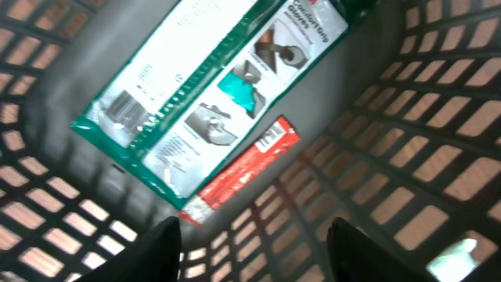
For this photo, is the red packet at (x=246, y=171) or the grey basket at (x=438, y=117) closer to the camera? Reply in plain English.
The grey basket is closer.
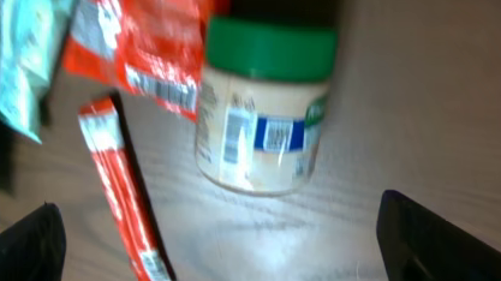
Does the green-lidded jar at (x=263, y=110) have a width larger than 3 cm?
yes
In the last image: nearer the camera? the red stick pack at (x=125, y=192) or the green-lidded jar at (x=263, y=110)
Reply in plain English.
Pretty sure it's the green-lidded jar.
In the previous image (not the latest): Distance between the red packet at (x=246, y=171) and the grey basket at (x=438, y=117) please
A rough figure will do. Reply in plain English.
~17 cm
